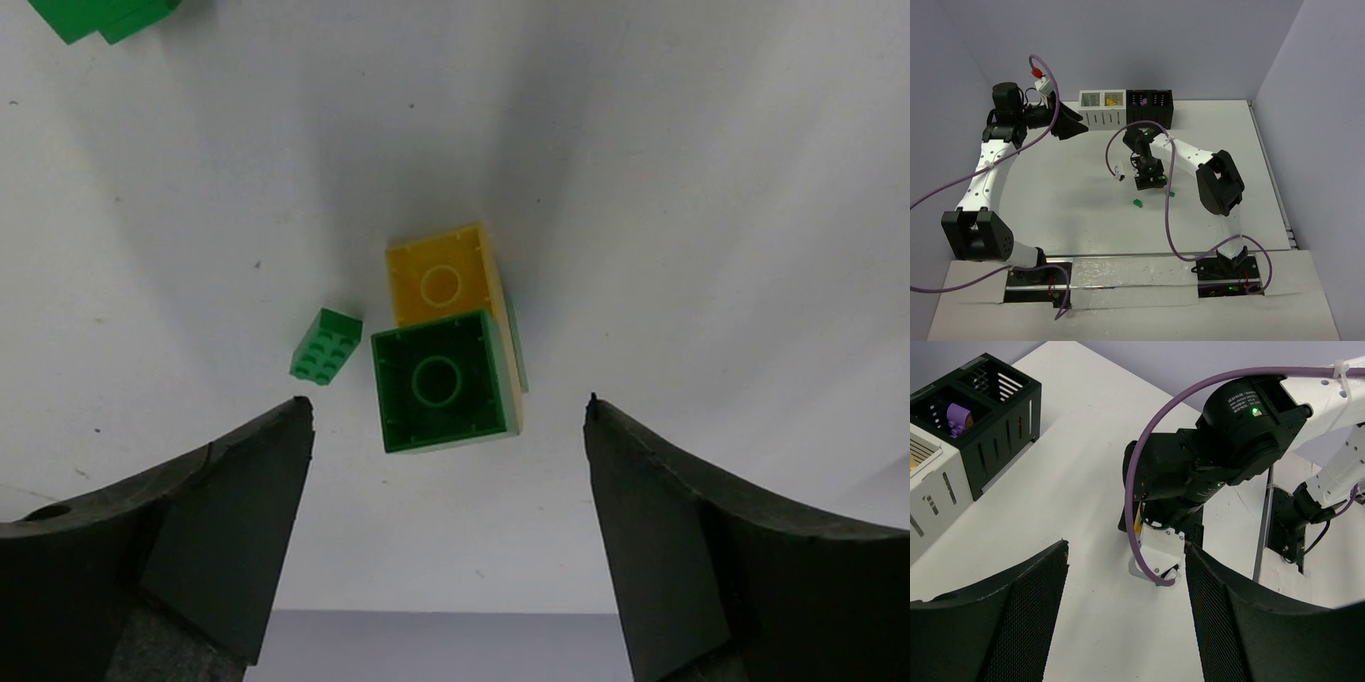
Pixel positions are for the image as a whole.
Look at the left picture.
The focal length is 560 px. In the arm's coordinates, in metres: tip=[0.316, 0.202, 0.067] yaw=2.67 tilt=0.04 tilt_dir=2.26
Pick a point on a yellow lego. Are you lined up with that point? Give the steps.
Yellow lego: pixel (440, 278)
Going straight down, the gripper lands at: (446, 407)
Gap right in the picture ≈ -0.001 m
Gap up in the picture ≈ 0.010 m
Picture right, in the arm's axes = (cos(yaw), sin(yaw)) = (cos(2.67), sin(2.67)) = (-0.891, 0.454)
Picture up, in the arm's axes = (-sin(yaw), cos(yaw)) = (-0.454, -0.891)
Move = gap right × picture right + gap up × picture up = -0.001 × (-0.891, 0.454) + 0.010 × (-0.454, -0.891) = (-0.004, -0.009) m
New position = tip + move = (0.316, 0.202) + (-0.004, -0.009) = (0.312, 0.193) m
Length of the move = √((-0.004)² + (-0.009)²) = 0.010 m
Lined up (within 0.02 m)? 0.010 < 0.02, so yes
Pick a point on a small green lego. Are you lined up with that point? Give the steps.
Small green lego: pixel (325, 346)
Going straight down, the gripper lands at: (446, 407)
Gap right in the picture ≈ -0.043 m
Gap up in the picture ≈ -0.028 m, ignoring height (the point only appears above the landing spot because of the viewpoint)
Picture right, in the arm's axes = (cos(yaw), sin(yaw)) = (cos(2.67), sin(2.67)) = (-0.891, 0.454)
Picture up, in the arm's axes = (-sin(yaw), cos(yaw)) = (-0.454, -0.891)
Move = gap right × picture right + gap up × picture up = -0.043 × (-0.891, 0.454) + (-0.028) × (-0.454, -0.891) = (0.051, 0.005) m
New position = tip + move = (0.316, 0.202) + (0.051, 0.005) = (0.367, 0.207) m
Length of the move = √(0.051² + 0.005²) = 0.051 m
Lined up (within 0.02 m)? 0.051 ≥ 0.02, so no
